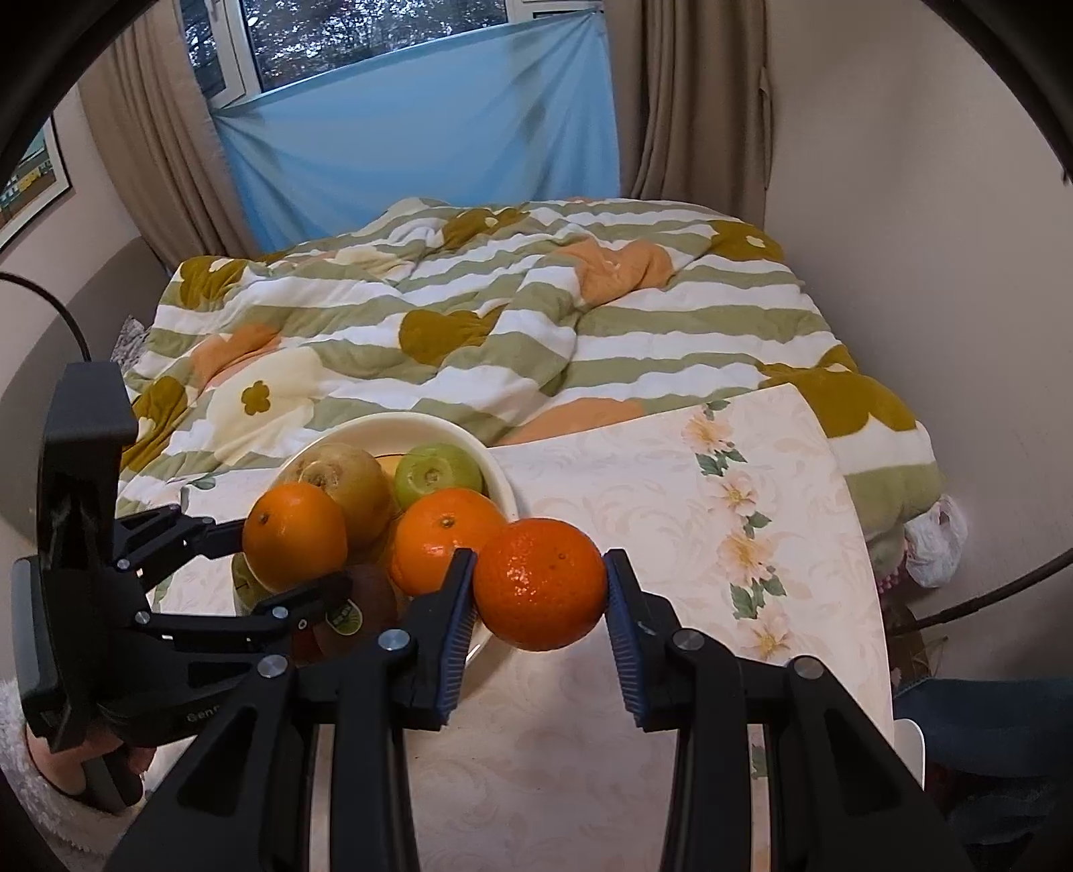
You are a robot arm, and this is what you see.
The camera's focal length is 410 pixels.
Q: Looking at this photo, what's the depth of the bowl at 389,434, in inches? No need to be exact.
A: 11 in
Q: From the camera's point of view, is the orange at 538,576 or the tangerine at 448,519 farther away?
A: The tangerine
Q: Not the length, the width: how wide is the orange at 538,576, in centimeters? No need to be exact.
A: 4 cm
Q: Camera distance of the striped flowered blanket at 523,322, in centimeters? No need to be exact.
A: 59 cm
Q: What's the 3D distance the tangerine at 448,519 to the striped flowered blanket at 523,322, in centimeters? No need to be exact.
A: 46 cm
